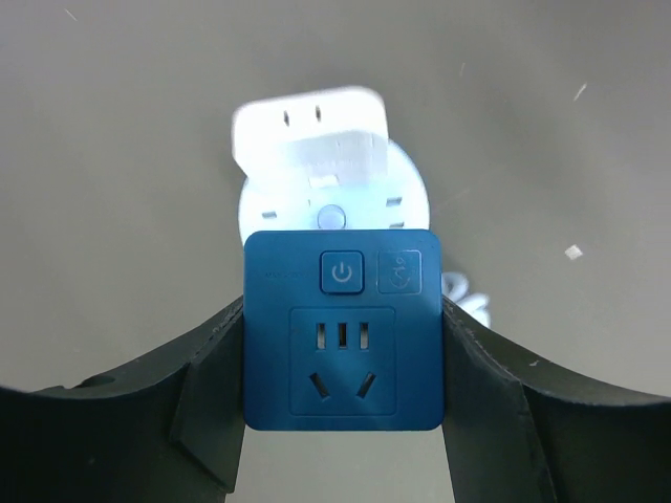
What's the minimum gripper opening that fits around the blue plug block? In inches, please. Return JSON.
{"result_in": 2.2}
What's the minimum gripper opening that fits around the white plug at column 322, row 138? In inches, please. Return JSON.
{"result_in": 2.6}
Of the white plug at column 322, row 138 and the blue plug block, which has the smaller depth? Return JSON.
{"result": "blue plug block"}
